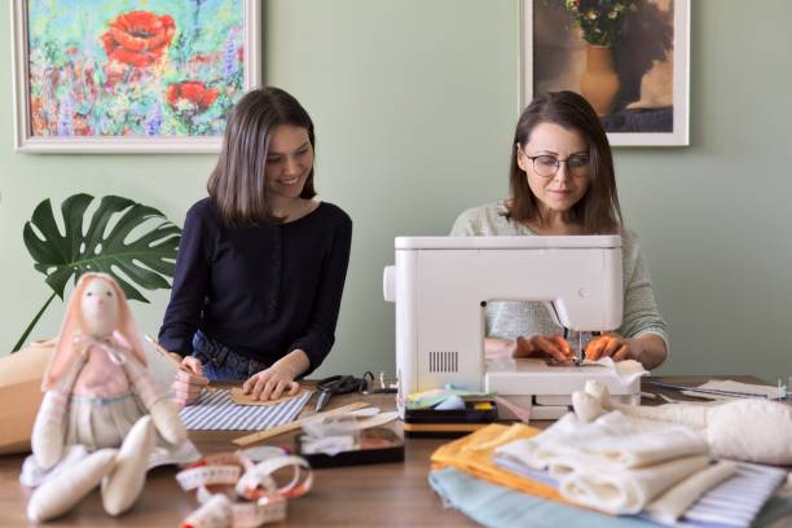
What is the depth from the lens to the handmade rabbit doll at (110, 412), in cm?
81.1
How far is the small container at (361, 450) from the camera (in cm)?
90.1
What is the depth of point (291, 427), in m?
1.050
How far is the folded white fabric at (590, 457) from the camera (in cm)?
73.0
